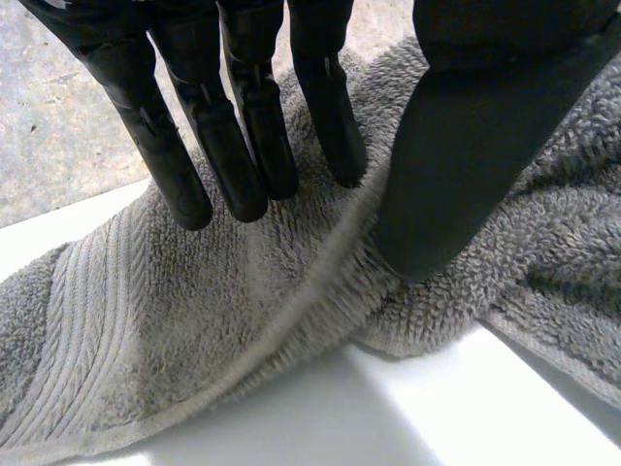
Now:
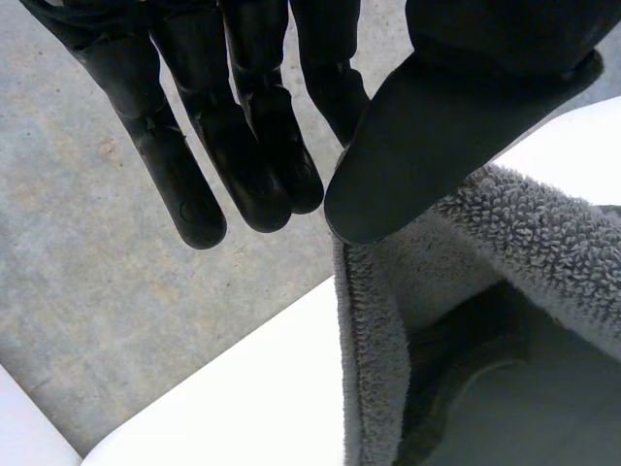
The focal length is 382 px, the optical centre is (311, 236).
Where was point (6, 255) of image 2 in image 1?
out of view
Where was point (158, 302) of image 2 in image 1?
out of view
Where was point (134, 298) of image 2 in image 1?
out of view
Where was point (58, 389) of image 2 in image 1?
out of view
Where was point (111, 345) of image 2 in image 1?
out of view
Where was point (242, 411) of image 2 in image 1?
out of view
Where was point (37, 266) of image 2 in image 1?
out of view
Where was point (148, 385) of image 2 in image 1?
out of view
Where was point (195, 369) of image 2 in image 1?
out of view
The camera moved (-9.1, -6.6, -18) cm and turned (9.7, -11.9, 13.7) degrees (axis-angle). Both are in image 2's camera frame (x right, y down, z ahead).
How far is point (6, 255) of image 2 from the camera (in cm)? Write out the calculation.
In image 1: out of view, so can't triangulate
Depth ≈ 59.8 cm
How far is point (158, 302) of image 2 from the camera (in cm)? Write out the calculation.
In image 1: out of view, so can't triangulate
Depth ≈ 66.7 cm
